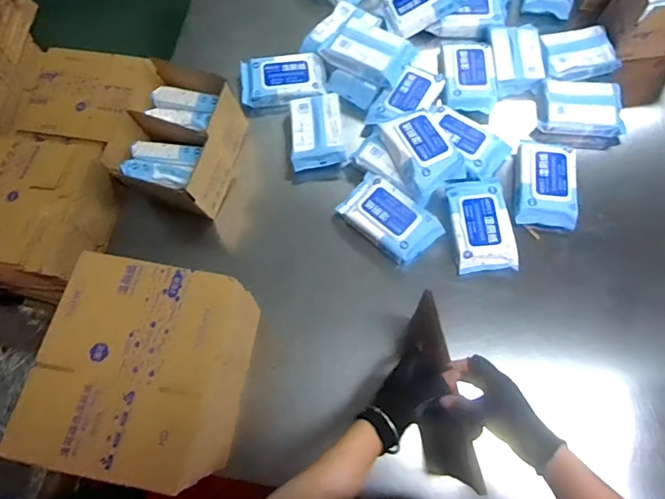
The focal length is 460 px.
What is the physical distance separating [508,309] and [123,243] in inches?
32.24

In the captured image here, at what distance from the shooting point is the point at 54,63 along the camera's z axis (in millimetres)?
996

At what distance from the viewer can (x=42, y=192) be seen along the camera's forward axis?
0.85 meters

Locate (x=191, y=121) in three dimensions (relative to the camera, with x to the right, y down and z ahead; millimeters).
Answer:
(-256, -233, 835)

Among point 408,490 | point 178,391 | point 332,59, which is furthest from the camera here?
point 332,59

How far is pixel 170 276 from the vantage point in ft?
1.95

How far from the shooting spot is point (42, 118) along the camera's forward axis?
0.96 metres

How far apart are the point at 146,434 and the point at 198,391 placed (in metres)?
0.07

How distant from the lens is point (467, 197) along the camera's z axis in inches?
33.83

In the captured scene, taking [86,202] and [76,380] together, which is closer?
[76,380]

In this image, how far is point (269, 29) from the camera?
40.44 inches

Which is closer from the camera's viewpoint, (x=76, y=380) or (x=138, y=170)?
(x=76, y=380)

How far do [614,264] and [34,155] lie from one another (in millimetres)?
1122

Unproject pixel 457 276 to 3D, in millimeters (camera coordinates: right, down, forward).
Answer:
(232, 51, 853)

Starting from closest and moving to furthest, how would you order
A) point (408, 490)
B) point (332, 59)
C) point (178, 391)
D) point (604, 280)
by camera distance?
1. point (178, 391)
2. point (408, 490)
3. point (604, 280)
4. point (332, 59)

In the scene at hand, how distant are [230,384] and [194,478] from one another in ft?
0.46

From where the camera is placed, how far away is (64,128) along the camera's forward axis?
96.1 centimetres

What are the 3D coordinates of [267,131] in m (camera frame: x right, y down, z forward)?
(-0.137, -0.249, 0.975)

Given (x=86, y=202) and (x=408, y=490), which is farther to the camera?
(x=86, y=202)

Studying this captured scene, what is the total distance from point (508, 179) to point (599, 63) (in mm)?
347

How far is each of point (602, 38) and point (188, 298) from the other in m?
0.99

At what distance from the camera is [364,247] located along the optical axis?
0.87 meters

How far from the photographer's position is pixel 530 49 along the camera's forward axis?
97.8cm
